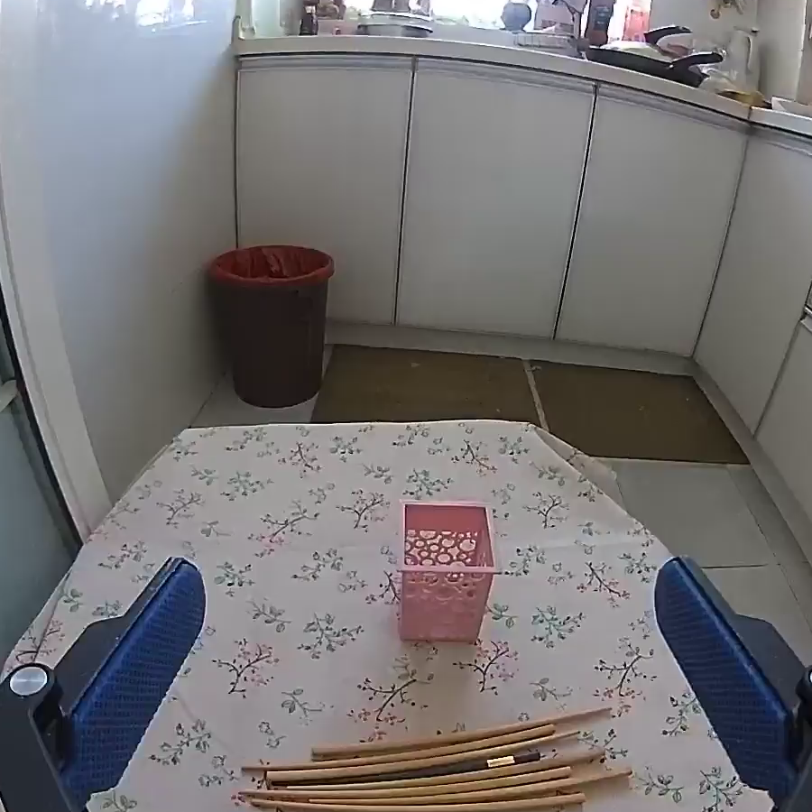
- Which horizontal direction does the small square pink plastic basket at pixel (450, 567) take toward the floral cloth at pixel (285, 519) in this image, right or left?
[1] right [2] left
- 2
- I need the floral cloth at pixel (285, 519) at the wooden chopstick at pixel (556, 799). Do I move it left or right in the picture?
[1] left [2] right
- 2
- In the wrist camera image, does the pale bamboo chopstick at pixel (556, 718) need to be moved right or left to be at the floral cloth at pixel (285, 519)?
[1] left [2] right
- 1
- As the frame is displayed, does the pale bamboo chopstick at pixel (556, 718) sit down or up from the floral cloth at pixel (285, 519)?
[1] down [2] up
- 1
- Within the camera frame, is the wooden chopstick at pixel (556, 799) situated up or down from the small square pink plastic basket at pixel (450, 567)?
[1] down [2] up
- 1
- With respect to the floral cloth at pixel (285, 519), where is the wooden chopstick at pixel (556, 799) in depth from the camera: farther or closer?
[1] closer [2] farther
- 1
